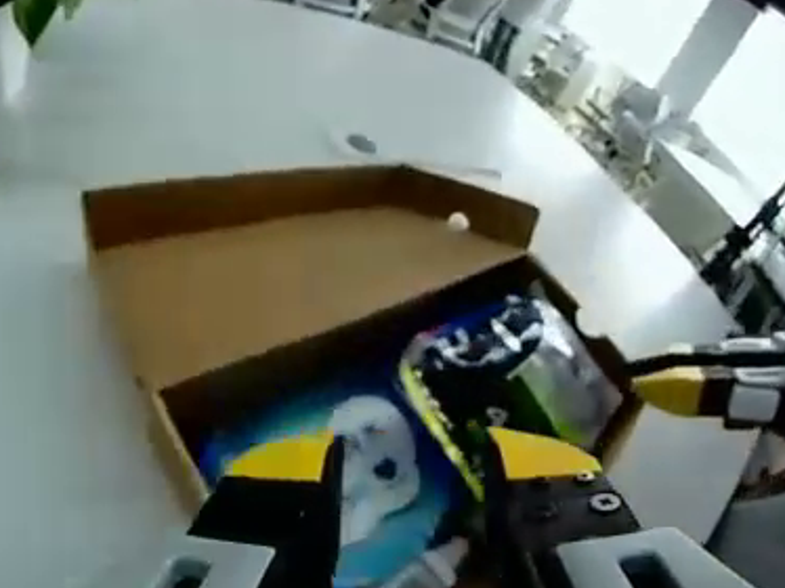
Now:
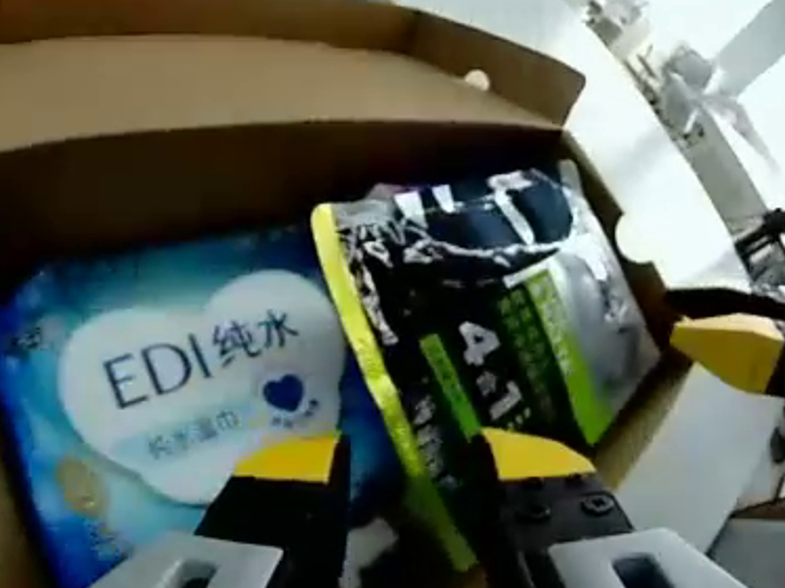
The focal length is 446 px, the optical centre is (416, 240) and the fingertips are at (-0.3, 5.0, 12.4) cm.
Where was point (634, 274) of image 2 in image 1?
[594, 345]
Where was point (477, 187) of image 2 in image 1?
[478, 322]
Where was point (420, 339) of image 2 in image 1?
[466, 423]
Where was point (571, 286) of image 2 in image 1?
[550, 368]
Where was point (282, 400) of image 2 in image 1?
[385, 474]
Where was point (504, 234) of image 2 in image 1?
[501, 346]
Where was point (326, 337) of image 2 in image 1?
[401, 430]
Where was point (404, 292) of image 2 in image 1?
[454, 399]
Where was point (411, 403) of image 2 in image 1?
[470, 459]
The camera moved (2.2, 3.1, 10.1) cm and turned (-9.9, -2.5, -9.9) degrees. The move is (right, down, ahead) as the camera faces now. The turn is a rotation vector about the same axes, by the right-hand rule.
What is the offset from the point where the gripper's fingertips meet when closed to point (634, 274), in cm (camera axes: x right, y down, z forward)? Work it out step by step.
In image 1: (594, 345)
Lens distortion: significant, but it mostly cancels in the depth
Without the rotation = (594, 345) rotated by (9.9, 2.5, 9.9) degrees = (597, 298)
Disparity in x = 597 - 634 = -37 px
Pixels from centre = 597 - 416 = 181 px
Depth = (focal length × move right - pixels from centre × move ahead) / disparity = (446 × 2.2 - 181 × 10.1) / (-37) = (981.2 - 1828.1) / (-37) = -846.9 / (-37) = 22.9 cm
Right of the camera ≈ 12.3 cm
Down from the camera ≈ 1.9 cm
From the fingertips = (right, down, depth) - fingertips = (12.3, 1.9, 22.9) - (-0.3, 5.0, 12.4) = (12.6, -3.1, 10.5) cm
If I closed now, would that point be between the fingertips? no
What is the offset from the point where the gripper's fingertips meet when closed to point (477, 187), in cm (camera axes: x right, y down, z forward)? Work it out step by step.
In image 1: (478, 322)
Lens distortion: small
Without the rotation = (478, 322) rotated by (9.9, 2.5, 9.9) degrees = (488, 256)
Disparity in y = 256 - 187 = 69 px
Pixels from centre = 256 - 240 = 16 px
Depth = (focal length × move down - pixels from centre × move ahead) / disparity = (446 × 3.1 - 16 × 10.1) / 69 = (1382.6 - 161.6) / 69 = 1221 / 69 = 17.7 cm
Right of the camera = (x - centre x) × depth / focal length = (477 - 416) × 17.7 / 446 = 2.4 cm
Down from the camera = (y - centre y) × depth / focal length = (187 - 240) × 17.7 / 446 = -2.1 cm
From the fingertips = (right, down, depth) - fingertips = (2.4, -2.1, 17.7) - (-0.3, 5.0, 12.4) = (2.7, -7.1, 5.3) cm
If I closed now, would that point be between the fingertips? no
